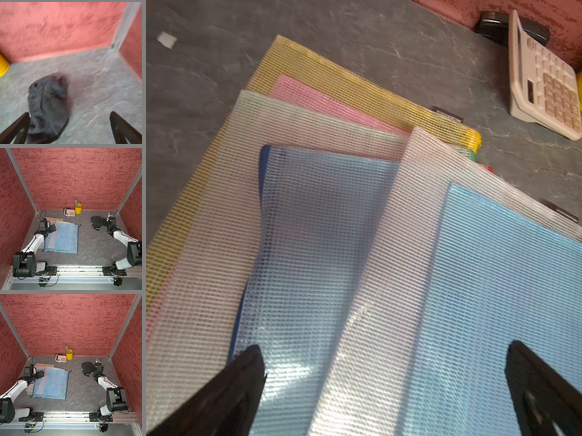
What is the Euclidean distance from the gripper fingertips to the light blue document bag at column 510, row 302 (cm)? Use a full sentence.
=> Distance from the claw tips to the light blue document bag at column 510, row 302 is estimated at 19.2 centimetres.
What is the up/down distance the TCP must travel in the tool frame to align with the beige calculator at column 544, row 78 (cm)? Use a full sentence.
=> In the tool frame, the up-or-down offset from the tool line to the beige calculator at column 544, row 78 is 9.4 centimetres up.
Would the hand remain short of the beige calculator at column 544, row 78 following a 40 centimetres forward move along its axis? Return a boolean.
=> False
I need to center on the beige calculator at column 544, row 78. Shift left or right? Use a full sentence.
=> The beige calculator at column 544, row 78 lies to the gripper's right.
